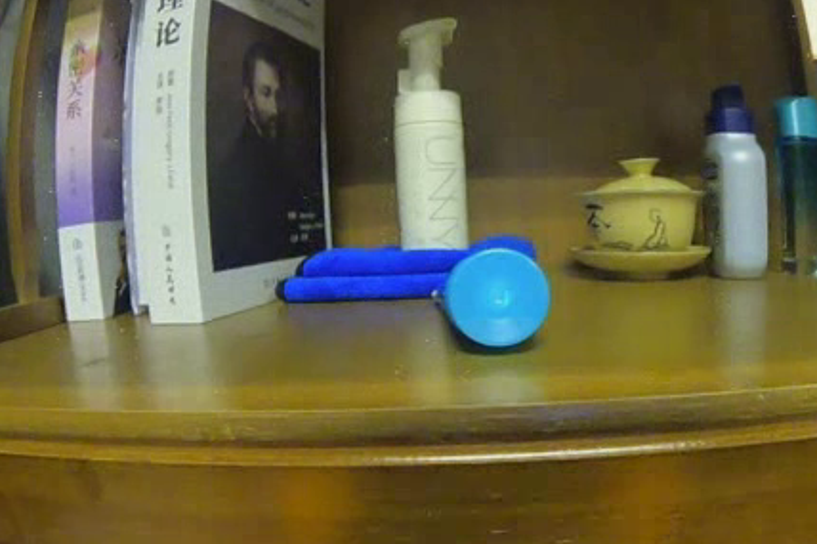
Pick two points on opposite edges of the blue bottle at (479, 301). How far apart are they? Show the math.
Physical size ≈ 3.5 cm
Endpoints: (439, 301), (550, 301)
Apparent size = 550 - 439 = 111 px
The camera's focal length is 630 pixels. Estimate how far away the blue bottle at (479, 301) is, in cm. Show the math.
Distance from the camera = focal length × physical size / apparent size = 630 × 3.5 / 111 = 19.9 cm
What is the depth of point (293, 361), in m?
0.192
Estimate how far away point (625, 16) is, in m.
0.426
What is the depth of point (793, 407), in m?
0.137
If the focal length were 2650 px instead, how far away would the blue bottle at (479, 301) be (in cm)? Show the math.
Distance from the camera = focal length × physical size / apparent size = 2650 × 3.5 / 111 = 83.6 cm
